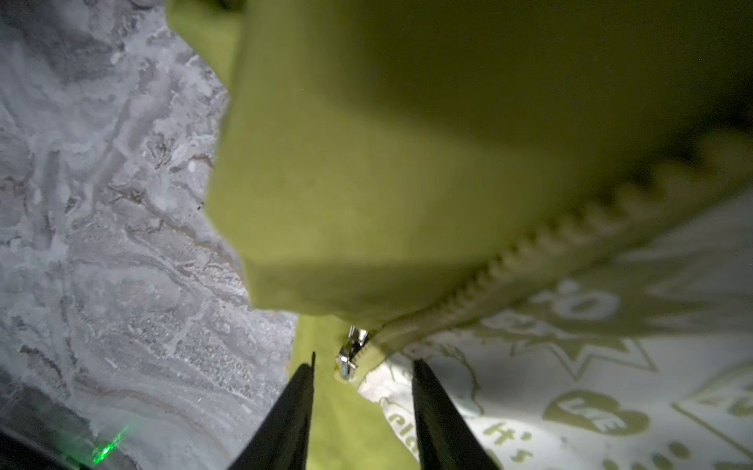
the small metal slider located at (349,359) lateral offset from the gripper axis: left: 0.2 inches
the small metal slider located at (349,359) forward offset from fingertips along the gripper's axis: 0.9 inches
